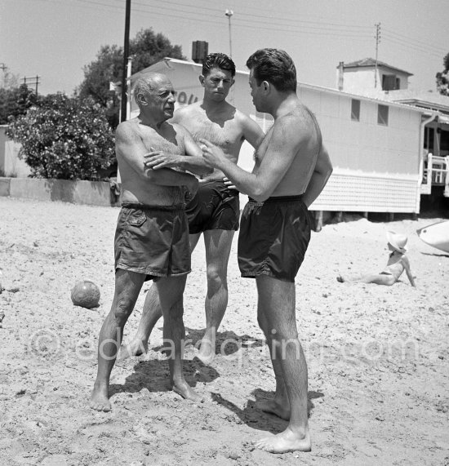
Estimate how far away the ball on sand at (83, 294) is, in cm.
607.0
